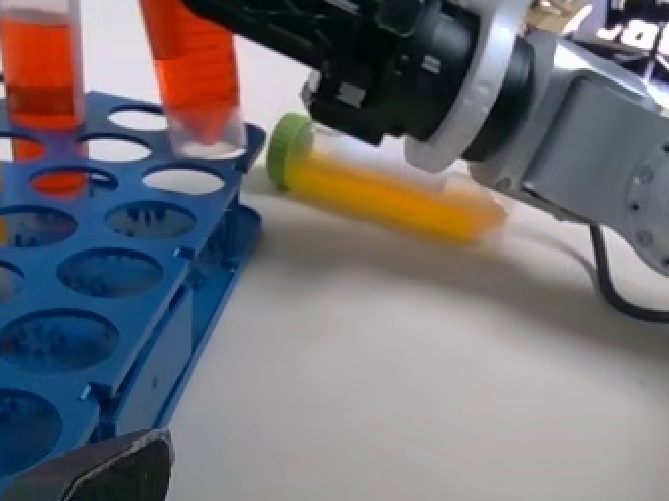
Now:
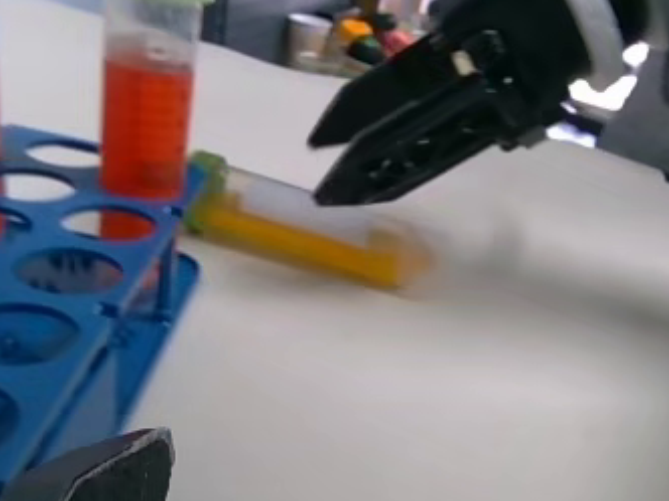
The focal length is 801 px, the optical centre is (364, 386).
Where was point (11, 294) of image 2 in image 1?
[105, 240]
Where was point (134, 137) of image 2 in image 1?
[204, 101]
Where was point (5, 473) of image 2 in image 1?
[110, 382]
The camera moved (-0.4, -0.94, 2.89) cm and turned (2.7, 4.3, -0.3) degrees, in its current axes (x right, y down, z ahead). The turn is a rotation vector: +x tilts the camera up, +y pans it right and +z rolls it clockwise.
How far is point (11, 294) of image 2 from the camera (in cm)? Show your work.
In image 1: (105, 240)
Lens distortion: small
Without the rotation = (105, 240) rotated by (-2.7, -4.3, 0.3) degrees = (40, 274)
Disparity in x = 40 - 11 = 29 px
Pixels from centre = 40 - 364 = -324 px
Depth = (focal length · move right - pixels from centre · move ahead) / disparity = (801 · (-0.4) - (-324) · 2.89) / 29 = (-320.4 - (-936.36)) / 29 = 615.96 / 29 = 21.2 cm
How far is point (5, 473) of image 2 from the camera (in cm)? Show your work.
In image 1: (110, 382)
Lens distortion: small
Without the rotation = (110, 382) rotated by (-2.7, -4.3, 0.3) degrees = (42, 419)
Disparity in y = 419 - 473 = -54 px
Pixels from centre = 419 - 386 = 33 px
Depth = (focal length · move down - pixels from centre · move ahead) / disparity = (801 · (-0.94) - 33 · 2.89) / (-54) = (-752.94 - 95.37) / (-54) = -848.31 / (-54) = 15.7 cm
